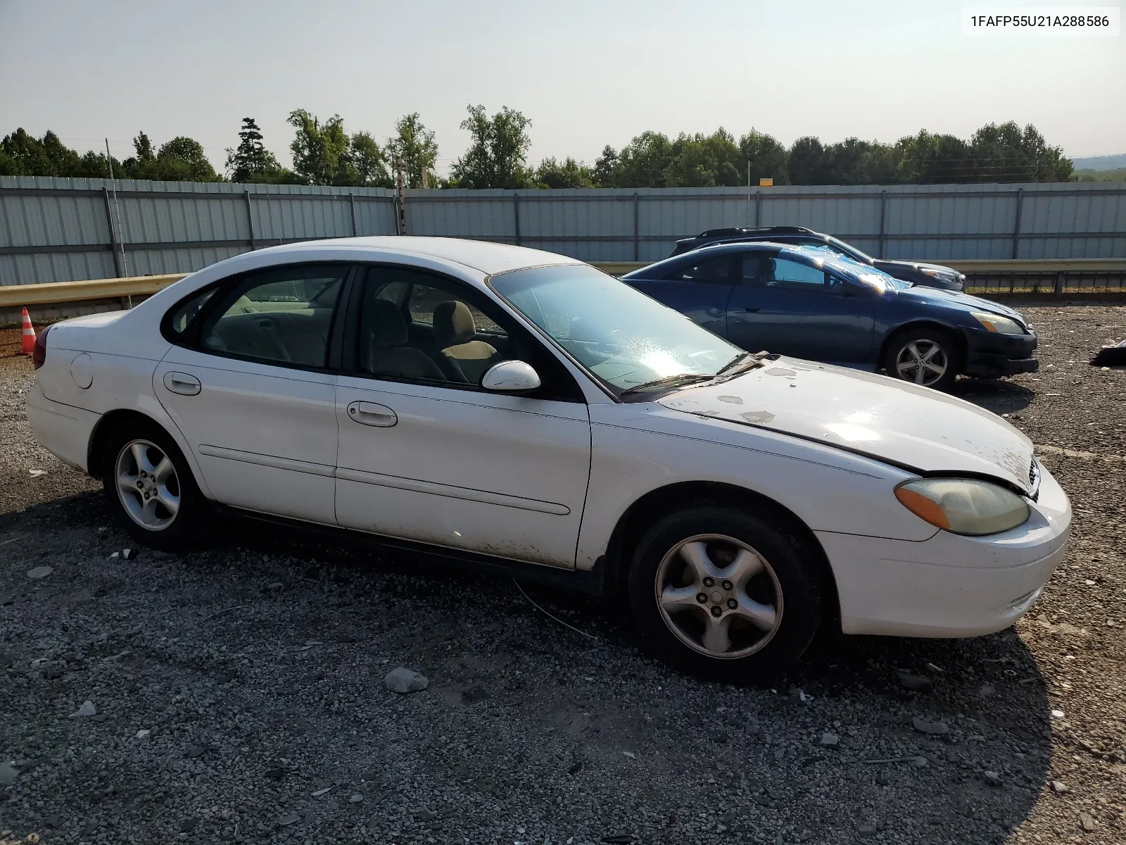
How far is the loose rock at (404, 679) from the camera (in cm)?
332.4
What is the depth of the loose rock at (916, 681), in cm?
332.0
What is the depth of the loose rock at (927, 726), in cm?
302.9
